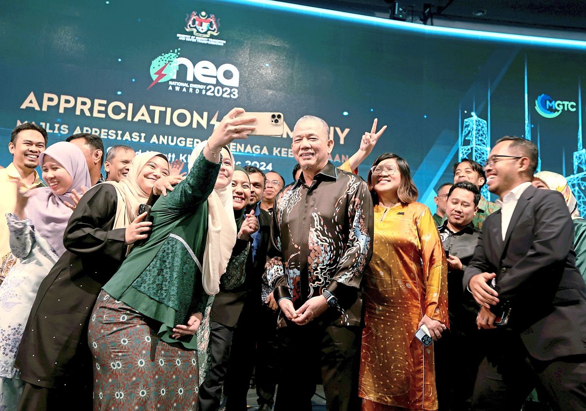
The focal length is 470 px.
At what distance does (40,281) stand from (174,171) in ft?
3.02

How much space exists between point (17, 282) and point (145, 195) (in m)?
0.90

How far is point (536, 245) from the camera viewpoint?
2.13 meters

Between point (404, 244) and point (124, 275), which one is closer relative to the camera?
point (124, 275)

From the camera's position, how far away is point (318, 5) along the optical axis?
611cm

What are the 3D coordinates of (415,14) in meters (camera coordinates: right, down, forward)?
(1.62, -2.52, 6.20)

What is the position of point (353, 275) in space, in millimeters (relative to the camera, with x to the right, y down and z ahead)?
(267, 311, 2084)

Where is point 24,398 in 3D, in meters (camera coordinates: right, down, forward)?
(-1.20, 0.86, 2.10)

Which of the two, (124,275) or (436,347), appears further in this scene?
(436,347)

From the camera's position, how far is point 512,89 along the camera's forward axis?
5953 mm

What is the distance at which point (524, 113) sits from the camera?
19.4ft

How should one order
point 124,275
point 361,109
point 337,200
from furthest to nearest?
point 361,109 > point 337,200 > point 124,275

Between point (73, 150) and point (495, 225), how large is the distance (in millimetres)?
2306

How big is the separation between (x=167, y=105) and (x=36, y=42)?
1.45 metres

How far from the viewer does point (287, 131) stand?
5.39 metres

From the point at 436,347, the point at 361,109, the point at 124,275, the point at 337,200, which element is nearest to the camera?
the point at 124,275

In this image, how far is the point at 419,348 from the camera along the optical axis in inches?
97.9

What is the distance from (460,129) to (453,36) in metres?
1.21

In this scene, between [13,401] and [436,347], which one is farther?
[436,347]

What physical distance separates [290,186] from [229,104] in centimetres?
317

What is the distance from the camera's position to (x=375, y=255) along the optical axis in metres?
2.60

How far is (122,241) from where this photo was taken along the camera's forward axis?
1.98 metres

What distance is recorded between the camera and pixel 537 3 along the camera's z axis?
6.16 metres
